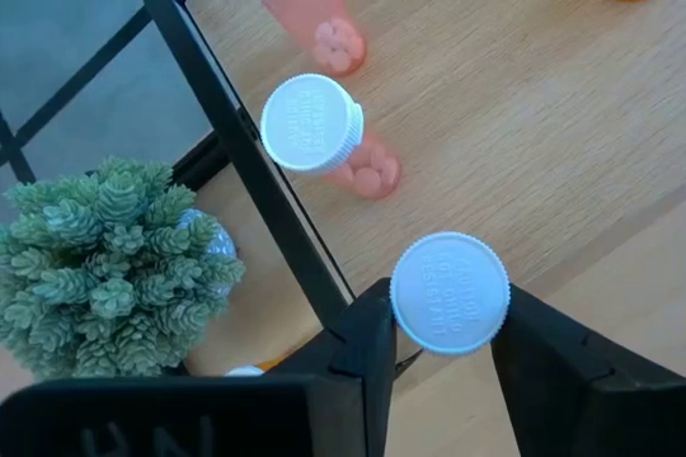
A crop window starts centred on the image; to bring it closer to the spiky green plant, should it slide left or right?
left
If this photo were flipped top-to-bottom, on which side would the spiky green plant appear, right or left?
left
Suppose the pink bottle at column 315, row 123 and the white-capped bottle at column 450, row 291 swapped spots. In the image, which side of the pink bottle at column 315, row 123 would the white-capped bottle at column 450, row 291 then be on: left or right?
left
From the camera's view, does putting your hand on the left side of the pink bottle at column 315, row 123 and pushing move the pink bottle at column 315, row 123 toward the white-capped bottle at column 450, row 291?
yes
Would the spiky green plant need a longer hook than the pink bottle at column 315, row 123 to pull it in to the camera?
yes
